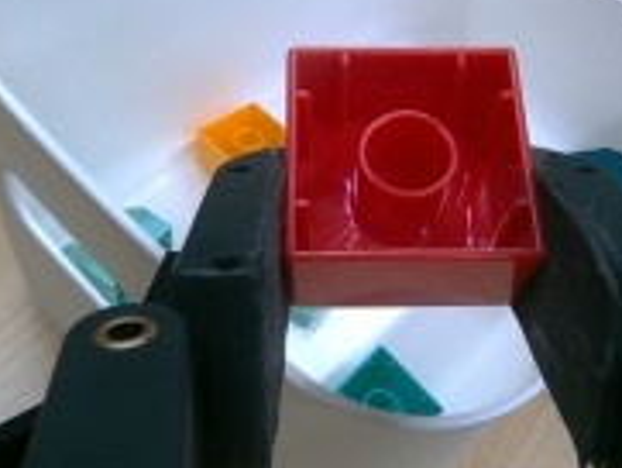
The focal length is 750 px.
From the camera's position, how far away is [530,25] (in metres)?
0.347

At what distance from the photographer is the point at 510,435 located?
0.290 metres

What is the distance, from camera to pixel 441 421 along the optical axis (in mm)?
128

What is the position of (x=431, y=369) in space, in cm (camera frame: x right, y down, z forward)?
(4.6, 5.2, 29.1)

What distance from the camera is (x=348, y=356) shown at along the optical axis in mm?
289

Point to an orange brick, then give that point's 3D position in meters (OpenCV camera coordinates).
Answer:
(235, 132), at (-0.032, -0.043, 0.316)

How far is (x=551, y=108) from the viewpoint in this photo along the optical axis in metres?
0.363

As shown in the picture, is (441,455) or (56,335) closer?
(441,455)

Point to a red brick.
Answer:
(410, 177)

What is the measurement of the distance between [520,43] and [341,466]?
0.266 meters

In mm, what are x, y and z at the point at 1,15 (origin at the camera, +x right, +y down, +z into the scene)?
(-88, -62, 209)

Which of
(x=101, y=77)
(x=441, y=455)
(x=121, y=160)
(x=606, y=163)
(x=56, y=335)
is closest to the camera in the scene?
(x=441, y=455)

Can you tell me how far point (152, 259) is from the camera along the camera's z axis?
0.451ft

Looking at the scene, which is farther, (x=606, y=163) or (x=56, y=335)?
(x=606, y=163)

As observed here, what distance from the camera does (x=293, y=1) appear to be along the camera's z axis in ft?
1.039

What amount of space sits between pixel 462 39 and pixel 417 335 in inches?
6.53

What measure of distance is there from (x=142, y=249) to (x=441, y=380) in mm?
179

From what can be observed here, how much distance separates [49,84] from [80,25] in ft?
0.073

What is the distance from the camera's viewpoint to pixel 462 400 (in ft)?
0.936
